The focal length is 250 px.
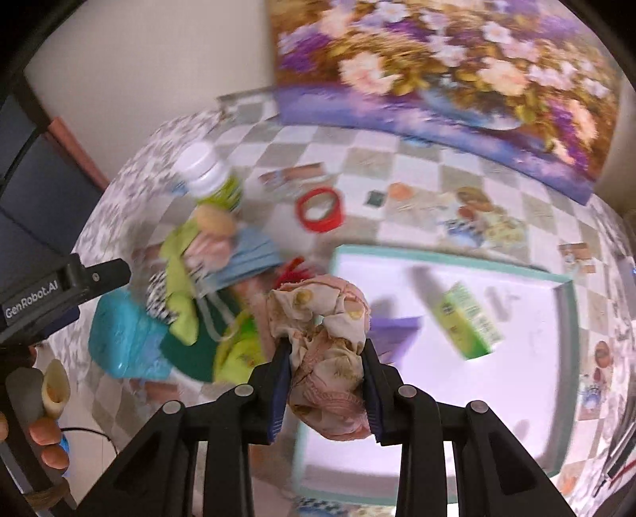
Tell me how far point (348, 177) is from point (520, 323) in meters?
0.271

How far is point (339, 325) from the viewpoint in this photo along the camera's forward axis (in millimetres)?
107

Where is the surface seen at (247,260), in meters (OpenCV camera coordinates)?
(-0.073, -0.019, 0.230)

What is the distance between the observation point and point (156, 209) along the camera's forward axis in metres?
0.337

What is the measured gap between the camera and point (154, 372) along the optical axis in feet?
0.660

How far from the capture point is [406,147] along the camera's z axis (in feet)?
1.002

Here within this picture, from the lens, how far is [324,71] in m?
0.270

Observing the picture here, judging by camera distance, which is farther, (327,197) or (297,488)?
(327,197)

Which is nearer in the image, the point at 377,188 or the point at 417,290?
the point at 417,290

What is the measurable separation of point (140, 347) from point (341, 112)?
0.411 meters

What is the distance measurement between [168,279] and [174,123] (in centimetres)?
58.4

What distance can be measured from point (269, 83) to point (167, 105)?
1.163ft

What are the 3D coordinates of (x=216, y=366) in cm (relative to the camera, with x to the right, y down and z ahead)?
(-9.9, 8.0, 20.3)

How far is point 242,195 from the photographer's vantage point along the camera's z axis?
311 mm

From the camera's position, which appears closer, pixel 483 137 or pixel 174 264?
pixel 174 264

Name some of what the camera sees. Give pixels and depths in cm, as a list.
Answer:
- green carton (469,326): 16.3 cm
- pink floral scrunchie (322,338): 10.8 cm
- white-capped bottle (211,175): 22.9 cm
- red tape roll (320,211): 28.1 cm
- dark green sponge (191,350): 20.3 cm
- purple packet (394,334): 18.6 cm

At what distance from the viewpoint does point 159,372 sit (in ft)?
0.684

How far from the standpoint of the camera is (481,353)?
0.162m
